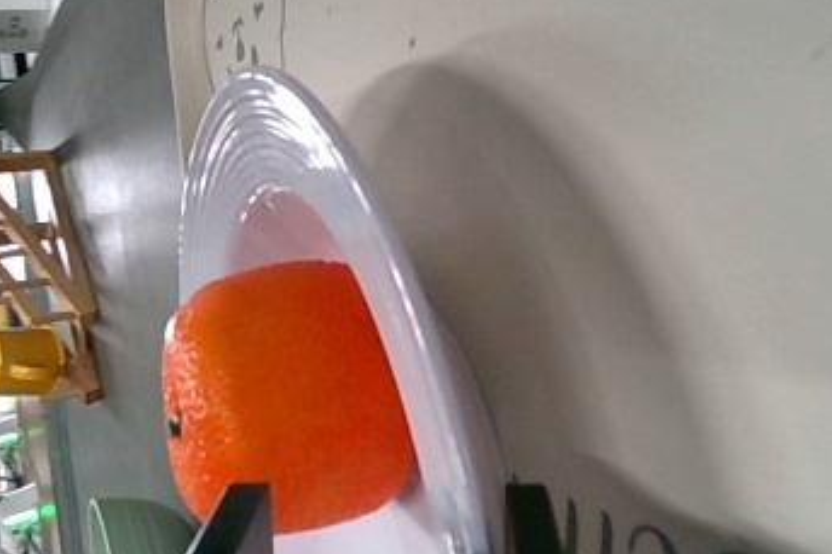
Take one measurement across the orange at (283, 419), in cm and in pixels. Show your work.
Real span ≈ 6.2 cm
Edges: (246, 271), (311, 529)
Span in pixels = √((311 − 246)² + (529 − 271)²) = 266 px
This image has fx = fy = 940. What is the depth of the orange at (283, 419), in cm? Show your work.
Distance = focal length × real span ÷ span in pixels = 940 × 6.2 ÷ 266 = 21.9 cm
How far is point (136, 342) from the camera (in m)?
0.667
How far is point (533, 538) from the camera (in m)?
0.140
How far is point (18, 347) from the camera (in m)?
0.926
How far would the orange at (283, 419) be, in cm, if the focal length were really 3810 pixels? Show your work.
Distance = focal length × real span ÷ span in pixels = 3810 × 6.2 ÷ 266 = 88.8 cm
